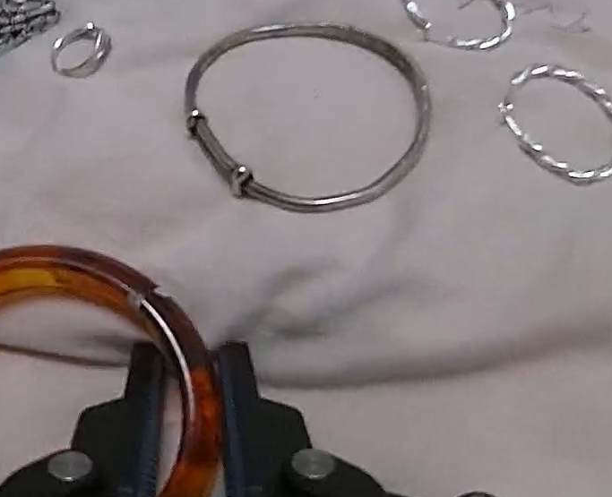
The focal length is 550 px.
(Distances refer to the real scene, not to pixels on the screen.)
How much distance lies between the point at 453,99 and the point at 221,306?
0.09m

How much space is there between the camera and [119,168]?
13.2 cm

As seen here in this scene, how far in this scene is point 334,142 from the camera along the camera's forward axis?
0.448 ft

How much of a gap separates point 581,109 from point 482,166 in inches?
1.66

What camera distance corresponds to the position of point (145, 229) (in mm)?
122

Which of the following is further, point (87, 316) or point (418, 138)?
point (418, 138)

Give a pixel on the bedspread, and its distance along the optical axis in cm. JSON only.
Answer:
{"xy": [513, 328], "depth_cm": 10.7}

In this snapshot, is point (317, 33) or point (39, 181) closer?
point (39, 181)

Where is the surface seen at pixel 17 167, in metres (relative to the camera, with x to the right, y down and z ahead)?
(-0.076, -0.021, 0.131)

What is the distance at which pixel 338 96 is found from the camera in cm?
14.5

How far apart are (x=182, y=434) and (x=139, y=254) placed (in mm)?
43

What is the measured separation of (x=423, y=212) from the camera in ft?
0.41

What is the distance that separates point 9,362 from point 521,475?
0.11m

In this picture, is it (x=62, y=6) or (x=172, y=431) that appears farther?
(x=62, y=6)

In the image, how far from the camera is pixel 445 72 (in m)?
0.15

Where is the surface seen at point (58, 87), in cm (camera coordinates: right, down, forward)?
(-7.3, -4.8, 14.8)

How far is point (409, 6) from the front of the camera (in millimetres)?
166

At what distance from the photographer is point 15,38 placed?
163 millimetres
